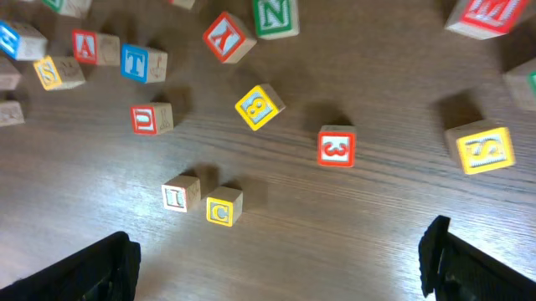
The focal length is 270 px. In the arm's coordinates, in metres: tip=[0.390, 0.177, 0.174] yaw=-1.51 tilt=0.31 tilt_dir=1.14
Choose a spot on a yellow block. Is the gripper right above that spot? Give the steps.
Yellow block: at (45, 68)
Going straight down, the gripper lands at: (318, 135)
Error right in the picture ≈ -0.300 m
Error up in the picture ≈ 0.063 m
Picture right, in the arm's axes = (cos(yaw), sin(yaw)) = (cos(-1.51), sin(-1.51)) = (0.061, -0.998)
Picture up, in the arm's axes = (-sin(yaw), cos(yaw)) = (0.998, 0.061)
Move = error right · picture right + error up · picture up = -0.300 · (0.061, -0.998) + 0.063 · (0.998, 0.061) = (0.045, 0.303) m
New position = tip + move = (0.390, 0.177) + (0.045, 0.303) = (0.435, 0.480) m
Length of the move = √(0.045² + 0.303²) = 0.306 m
Lined up (within 0.02 m)? 0.306 ≥ 0.02, so no
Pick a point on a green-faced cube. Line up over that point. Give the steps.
Green-faced cube: at (520, 78)
Going straight down, the gripper lands at: (318, 135)
Error right in the picture ≈ 0.140 m
Error up in the picture ≈ 0.057 m
Picture right, in the arm's axes = (cos(yaw), sin(yaw)) = (cos(-1.51), sin(-1.51)) = (0.061, -0.998)
Picture up, in the arm's axes = (-sin(yaw), cos(yaw)) = (0.998, 0.061)
Move = error right · picture right + error up · picture up = 0.140 · (0.061, -0.998) + 0.057 · (0.998, 0.061) = (0.065, -0.136) m
New position = tip + move = (0.390, 0.177) + (0.065, -0.136) = (0.455, 0.041) m
Length of the move = √(0.065² + (-0.136)²) = 0.151 m
Already lined up (within 0.02 m)? 0.151 ≥ 0.02, so no
